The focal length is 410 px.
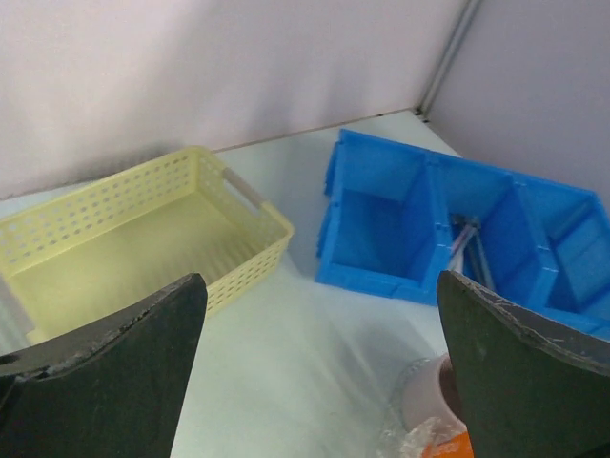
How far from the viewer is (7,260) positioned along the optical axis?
19.17 inches

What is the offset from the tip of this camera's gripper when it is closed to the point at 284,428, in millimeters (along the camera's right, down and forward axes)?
(-28, 200, 301)

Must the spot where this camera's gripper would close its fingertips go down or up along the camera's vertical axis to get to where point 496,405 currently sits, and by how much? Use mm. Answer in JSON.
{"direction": "down", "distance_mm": 23}

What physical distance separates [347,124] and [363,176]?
0.229 meters

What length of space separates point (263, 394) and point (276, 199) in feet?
1.040

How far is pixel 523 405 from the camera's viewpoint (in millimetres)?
82

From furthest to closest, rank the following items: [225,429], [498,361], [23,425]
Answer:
[225,429] → [498,361] → [23,425]

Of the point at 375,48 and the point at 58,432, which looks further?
the point at 375,48

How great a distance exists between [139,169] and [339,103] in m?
0.444

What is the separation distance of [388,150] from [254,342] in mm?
359

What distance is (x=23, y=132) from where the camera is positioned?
21.40 inches

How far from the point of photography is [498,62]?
81.6cm

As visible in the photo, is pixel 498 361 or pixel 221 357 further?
pixel 221 357

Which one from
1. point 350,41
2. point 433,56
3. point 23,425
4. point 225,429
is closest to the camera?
point 23,425

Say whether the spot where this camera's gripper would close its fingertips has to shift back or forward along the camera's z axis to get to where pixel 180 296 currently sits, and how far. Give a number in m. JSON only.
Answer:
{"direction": "back", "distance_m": 0.024}

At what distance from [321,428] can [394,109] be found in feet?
2.391

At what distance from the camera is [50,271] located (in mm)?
519

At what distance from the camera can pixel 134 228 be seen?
23.05 inches

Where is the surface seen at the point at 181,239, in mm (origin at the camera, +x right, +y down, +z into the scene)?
(-174, 15, 588)

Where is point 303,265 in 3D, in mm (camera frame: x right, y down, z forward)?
(-2, 53, 602)

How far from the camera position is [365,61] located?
791 millimetres

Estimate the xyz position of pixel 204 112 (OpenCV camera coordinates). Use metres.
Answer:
(-0.162, -0.189, 0.672)

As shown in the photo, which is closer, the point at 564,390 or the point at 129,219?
the point at 564,390

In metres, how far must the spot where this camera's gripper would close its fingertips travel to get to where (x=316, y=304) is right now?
0.421

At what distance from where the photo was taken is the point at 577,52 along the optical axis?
693 millimetres

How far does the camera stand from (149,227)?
592 mm

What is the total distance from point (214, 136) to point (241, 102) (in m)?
0.076
